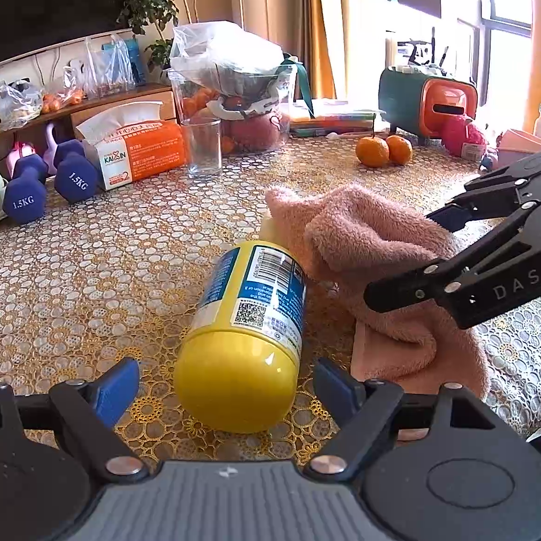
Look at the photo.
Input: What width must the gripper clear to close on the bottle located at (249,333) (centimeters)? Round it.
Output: 6
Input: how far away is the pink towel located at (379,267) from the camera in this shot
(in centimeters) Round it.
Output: 18
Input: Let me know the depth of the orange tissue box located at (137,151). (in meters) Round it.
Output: 0.44
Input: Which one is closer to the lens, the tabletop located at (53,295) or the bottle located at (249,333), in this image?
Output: bottle
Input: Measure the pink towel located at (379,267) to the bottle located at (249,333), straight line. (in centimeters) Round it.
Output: 9
